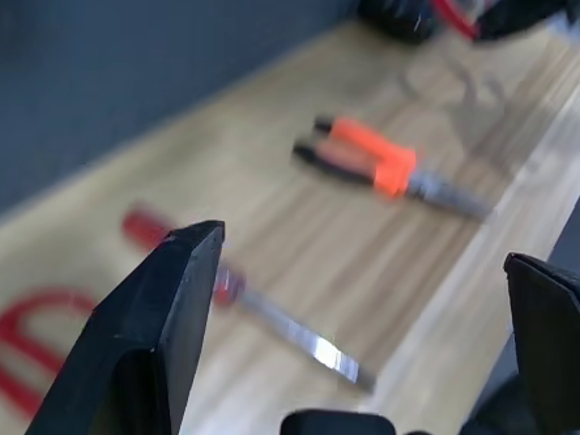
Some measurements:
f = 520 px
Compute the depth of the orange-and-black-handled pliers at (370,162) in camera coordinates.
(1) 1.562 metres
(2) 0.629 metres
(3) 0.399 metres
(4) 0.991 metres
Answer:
3
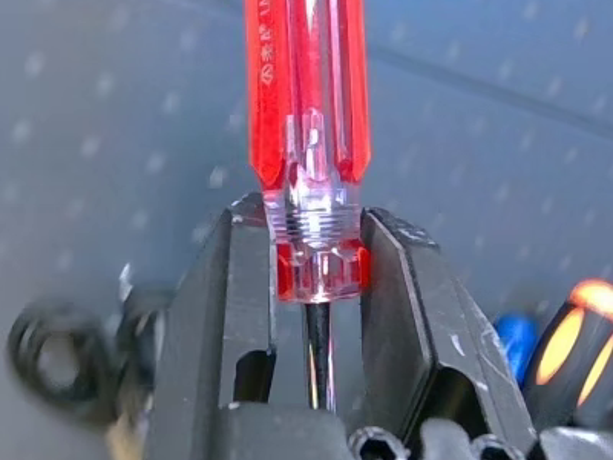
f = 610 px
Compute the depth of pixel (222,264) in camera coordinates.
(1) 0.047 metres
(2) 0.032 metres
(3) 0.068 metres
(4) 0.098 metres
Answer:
4
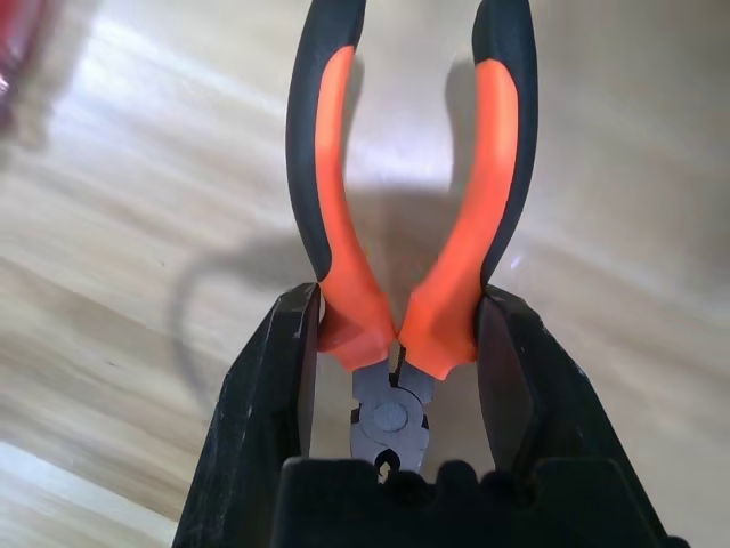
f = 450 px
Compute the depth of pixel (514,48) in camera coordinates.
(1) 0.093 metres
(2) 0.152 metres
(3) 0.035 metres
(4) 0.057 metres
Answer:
1
